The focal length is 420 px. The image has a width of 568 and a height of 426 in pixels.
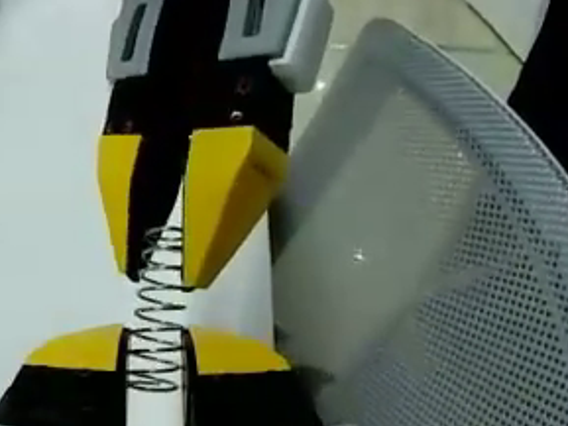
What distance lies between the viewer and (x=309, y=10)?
0.113m

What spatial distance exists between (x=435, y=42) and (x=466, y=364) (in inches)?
88.72

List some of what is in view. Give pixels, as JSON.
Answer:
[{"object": "coil", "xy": [158, 315]}, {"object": "white mesh chair", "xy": [468, 299]}]

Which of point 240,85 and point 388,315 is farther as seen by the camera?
point 388,315

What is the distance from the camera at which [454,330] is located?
213 millimetres

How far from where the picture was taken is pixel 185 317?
0.273 meters

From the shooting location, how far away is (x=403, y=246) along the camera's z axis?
0.255 m

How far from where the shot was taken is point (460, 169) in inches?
8.49

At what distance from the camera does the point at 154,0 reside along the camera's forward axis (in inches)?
5.30

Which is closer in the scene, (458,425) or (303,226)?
(458,425)

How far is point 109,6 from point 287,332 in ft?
1.846

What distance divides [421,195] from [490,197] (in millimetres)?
50

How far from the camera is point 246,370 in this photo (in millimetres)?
88

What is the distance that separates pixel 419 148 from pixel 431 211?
0.123 feet

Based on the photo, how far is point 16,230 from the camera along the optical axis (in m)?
0.295

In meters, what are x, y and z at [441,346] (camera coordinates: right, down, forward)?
(0.092, 0.077, 0.217)

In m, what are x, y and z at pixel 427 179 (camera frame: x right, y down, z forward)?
(0.087, -0.016, 0.238)

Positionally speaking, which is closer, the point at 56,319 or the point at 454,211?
the point at 454,211
